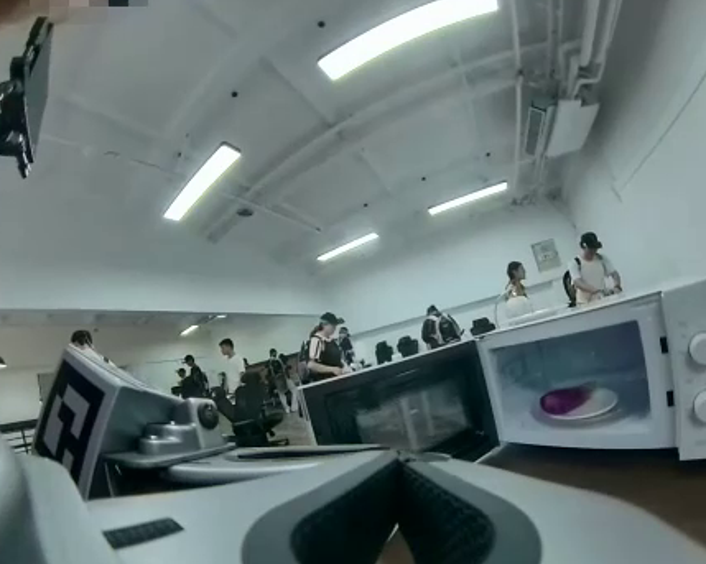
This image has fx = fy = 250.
<question>what depth is the eggplant at pixel (570, 397) at
1. 1.0 feet
2. 0.6 feet
3. 1.9 feet
4. 3.4 feet</question>
<answer>1</answer>
<question>Relative to the camera, is the spot at pixel (242, 171) farther off than the spot at pixel (361, 117)?
1. Yes
2. No</question>
<answer>1</answer>
<question>Who's closer to the camera, the spot at pixel (222, 145) or the spot at pixel (486, 254)?
1. the spot at pixel (486, 254)
2. the spot at pixel (222, 145)</question>
<answer>2</answer>
<question>How much greater is the camera distance to the spot at pixel (201, 300) than to the spot at pixel (591, 270)?
1. 12.1 feet
2. 5.7 feet</question>
<answer>2</answer>
<question>Compute the norm of the vector from the eggplant at pixel (570, 397) to the spot at pixel (222, 145).
1. 8.5 feet
2. 5.9 feet</question>
<answer>1</answer>
<question>The spot at pixel (585, 208) — depth?
1. 68.9 feet
2. 9.4 feet
3. 18.2 feet
4. 35.4 feet</question>
<answer>2</answer>
